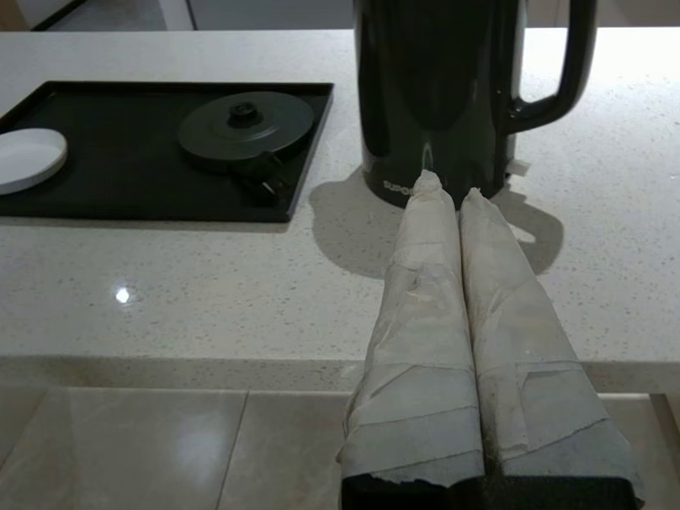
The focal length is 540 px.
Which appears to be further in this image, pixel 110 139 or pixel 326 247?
pixel 110 139

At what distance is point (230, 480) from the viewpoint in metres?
1.195

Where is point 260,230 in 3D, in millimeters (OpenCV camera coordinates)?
(-65, -21, 470)

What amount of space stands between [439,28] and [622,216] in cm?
22.3

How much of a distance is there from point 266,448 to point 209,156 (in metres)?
0.878

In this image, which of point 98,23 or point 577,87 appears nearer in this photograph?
point 577,87

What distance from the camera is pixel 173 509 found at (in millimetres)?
1170

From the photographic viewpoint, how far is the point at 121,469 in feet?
4.091

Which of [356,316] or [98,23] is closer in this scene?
[356,316]

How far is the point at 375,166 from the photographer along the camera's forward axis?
1.521 feet

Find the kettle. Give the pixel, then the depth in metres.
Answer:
(449, 63), 0.376 metres

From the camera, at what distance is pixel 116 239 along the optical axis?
18.94 inches

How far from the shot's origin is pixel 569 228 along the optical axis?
42.6cm

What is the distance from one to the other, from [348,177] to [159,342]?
22.5cm

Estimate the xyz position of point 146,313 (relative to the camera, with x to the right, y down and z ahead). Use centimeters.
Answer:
(-13.9, 4.3, 41.3)

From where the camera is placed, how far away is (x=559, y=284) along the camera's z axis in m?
0.383

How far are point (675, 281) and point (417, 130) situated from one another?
8.96 inches

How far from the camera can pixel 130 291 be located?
0.432 metres
